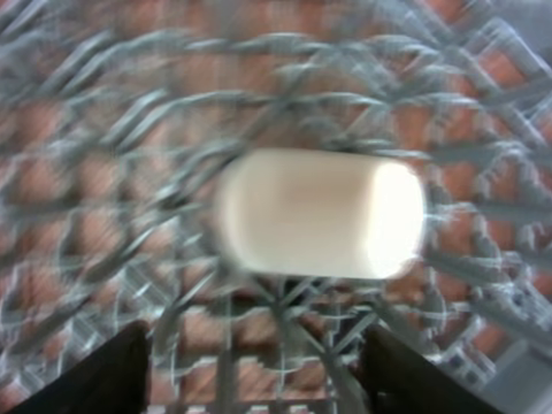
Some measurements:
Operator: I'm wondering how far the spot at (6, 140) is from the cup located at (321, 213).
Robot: 22.5 centimetres.
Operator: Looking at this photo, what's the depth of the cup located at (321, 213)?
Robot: 19.4 centimetres.
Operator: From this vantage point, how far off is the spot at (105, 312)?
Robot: 26.2 centimetres.
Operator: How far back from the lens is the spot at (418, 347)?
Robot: 28.5 centimetres.
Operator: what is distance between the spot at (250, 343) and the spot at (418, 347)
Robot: 12.6 centimetres.
